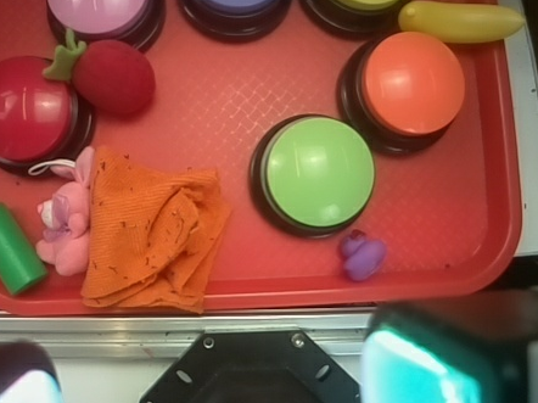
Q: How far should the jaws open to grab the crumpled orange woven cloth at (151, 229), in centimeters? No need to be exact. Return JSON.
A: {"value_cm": 9}
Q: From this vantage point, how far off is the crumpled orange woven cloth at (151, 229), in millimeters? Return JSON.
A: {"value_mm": 256}
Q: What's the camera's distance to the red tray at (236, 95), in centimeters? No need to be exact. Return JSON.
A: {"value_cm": 30}
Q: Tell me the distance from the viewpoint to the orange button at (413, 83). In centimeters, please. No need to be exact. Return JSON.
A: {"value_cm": 27}
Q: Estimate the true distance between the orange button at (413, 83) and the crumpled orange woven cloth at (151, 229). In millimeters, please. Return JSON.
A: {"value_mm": 204}
